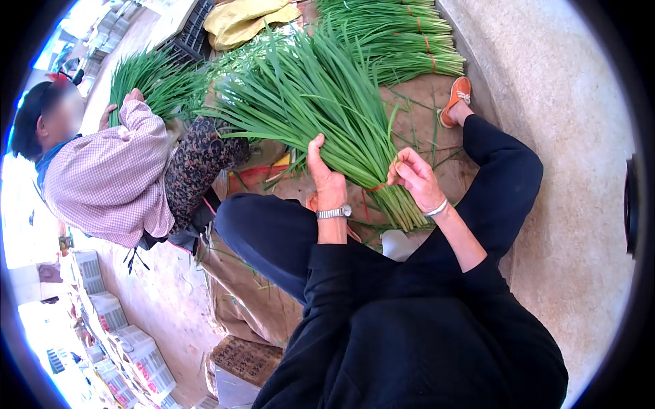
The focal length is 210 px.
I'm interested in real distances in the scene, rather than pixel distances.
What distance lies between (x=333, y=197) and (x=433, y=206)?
6.97 inches

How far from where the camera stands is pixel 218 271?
0.781 m

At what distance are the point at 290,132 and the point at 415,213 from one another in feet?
0.988

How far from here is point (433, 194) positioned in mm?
312

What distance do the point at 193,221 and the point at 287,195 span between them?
0.352 m

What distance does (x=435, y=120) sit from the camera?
0.637 metres

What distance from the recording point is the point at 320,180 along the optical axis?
0.377 m

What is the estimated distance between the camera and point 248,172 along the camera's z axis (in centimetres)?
77.0

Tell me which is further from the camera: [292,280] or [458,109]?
[458,109]

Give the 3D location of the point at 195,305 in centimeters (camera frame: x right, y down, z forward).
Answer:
(-67.0, 52.9, 87.4)

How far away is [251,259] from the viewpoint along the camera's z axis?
13.80 inches

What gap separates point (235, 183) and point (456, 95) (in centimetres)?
91.1

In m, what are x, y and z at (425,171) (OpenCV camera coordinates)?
(0.175, -0.060, 0.320)

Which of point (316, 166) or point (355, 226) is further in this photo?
point (355, 226)

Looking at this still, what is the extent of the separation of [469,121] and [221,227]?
713mm

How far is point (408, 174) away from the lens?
0.324 metres

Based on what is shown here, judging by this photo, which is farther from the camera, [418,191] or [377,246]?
[377,246]

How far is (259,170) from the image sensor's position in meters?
0.759

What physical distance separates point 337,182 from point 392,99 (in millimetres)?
515

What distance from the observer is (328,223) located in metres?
0.377

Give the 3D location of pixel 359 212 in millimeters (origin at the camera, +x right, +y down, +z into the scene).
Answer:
(132, 19, 722)

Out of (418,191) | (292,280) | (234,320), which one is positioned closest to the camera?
(418,191)

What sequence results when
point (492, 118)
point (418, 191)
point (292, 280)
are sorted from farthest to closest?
point (492, 118) > point (292, 280) > point (418, 191)
